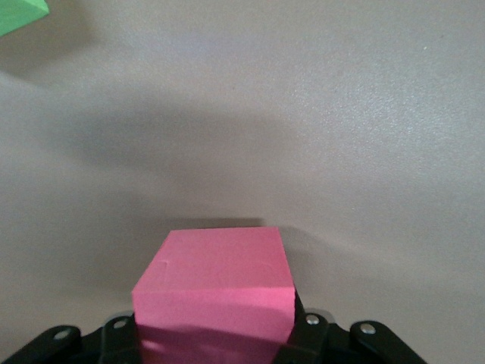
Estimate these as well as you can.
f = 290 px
If I'm looking through this camera, how far away is the spot at (58, 68)? 167 mm
For this image, determine the depth of the deep pink block at (216, 265). 124 mm
Estimate the true distance between the spot at (309, 292) and the deep pink block at (216, 265). 90 mm
What's the depth of the green block at (19, 13) in this frame? 152 mm
The spot at (309, 153) is how far from the camera? 167 mm
At what distance from the camera does the spot at (277, 130) appear? 166 mm
Please tell me the depth of the spot at (309, 292) as seen from the camera. 187 mm
How far does the spot at (79, 318) lie from the point of view of this shot? 203 mm
